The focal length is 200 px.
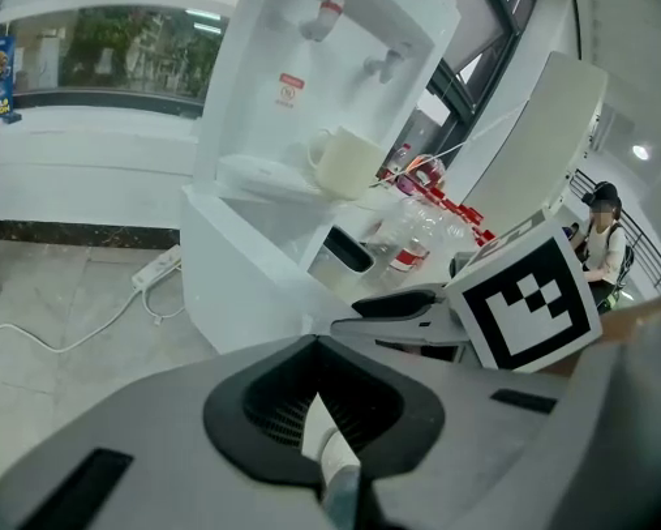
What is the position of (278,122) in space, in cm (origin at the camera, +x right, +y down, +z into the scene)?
(-7.2, -20.0, 22.7)

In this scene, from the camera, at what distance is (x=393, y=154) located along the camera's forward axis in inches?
31.83

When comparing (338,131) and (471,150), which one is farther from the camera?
(471,150)

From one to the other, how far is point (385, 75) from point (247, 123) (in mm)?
203

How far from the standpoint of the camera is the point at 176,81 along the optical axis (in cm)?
39.0

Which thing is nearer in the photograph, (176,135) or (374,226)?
(176,135)

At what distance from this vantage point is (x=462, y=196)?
123.9 centimetres

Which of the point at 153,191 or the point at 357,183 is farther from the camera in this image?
the point at 153,191

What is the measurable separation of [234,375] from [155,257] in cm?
68.9

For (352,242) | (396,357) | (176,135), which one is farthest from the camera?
(352,242)

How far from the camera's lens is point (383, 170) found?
812 millimetres

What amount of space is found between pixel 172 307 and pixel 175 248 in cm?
20.1

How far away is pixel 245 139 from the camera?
226 millimetres

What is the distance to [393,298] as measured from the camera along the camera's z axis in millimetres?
202

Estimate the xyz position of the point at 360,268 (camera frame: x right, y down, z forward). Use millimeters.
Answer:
(117, 14, 766)

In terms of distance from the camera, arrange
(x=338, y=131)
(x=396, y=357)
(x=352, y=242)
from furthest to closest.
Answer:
(x=352, y=242) → (x=338, y=131) → (x=396, y=357)

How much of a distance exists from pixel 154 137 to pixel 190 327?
49.7cm

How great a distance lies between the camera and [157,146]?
328mm

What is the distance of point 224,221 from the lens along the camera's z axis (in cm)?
21.0

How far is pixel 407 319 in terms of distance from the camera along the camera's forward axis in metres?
0.15

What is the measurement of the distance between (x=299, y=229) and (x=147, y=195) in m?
0.45

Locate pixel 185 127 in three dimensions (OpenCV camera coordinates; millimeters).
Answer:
(-433, -403, 413)

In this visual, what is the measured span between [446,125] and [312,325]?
1641 mm
